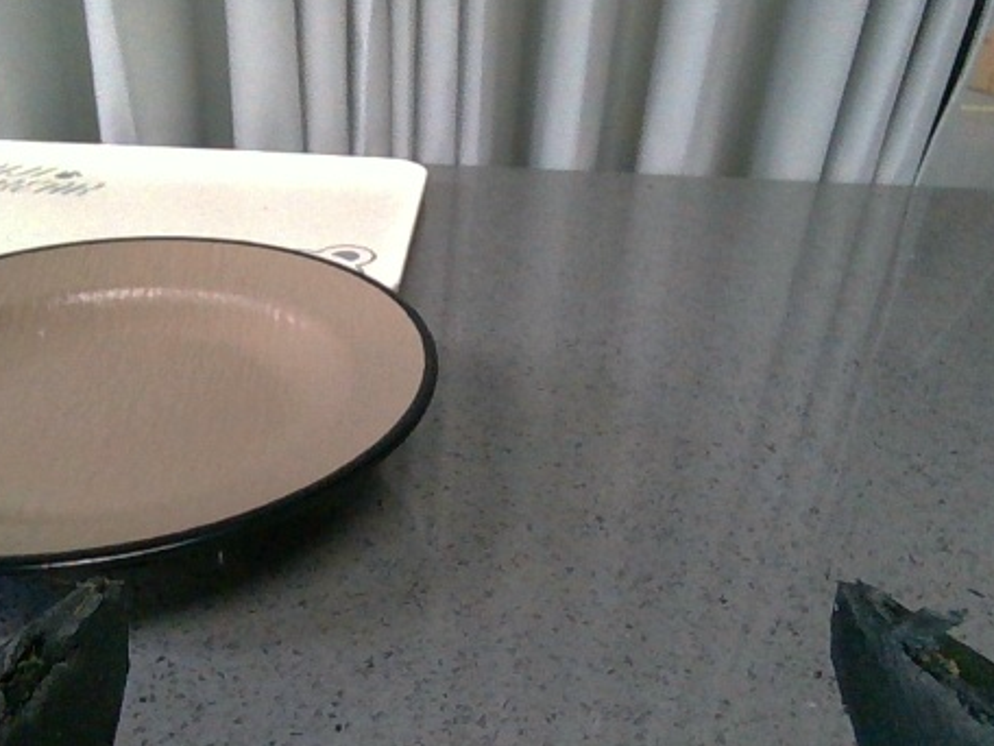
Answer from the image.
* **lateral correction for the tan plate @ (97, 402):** left
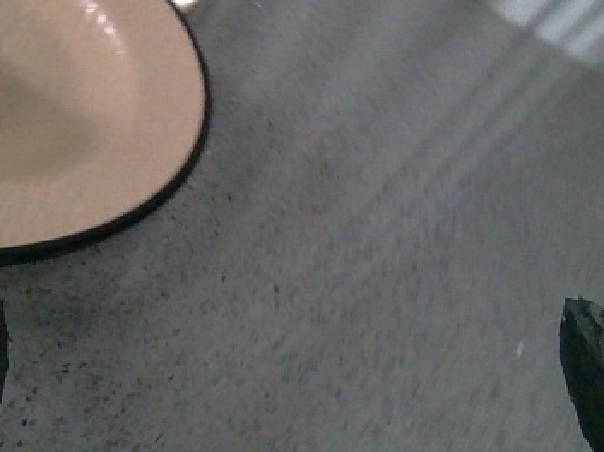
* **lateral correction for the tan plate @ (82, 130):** left
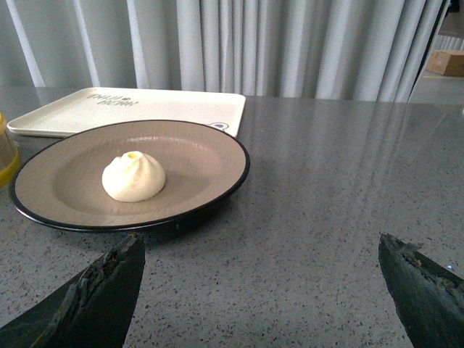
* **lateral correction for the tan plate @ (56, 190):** left
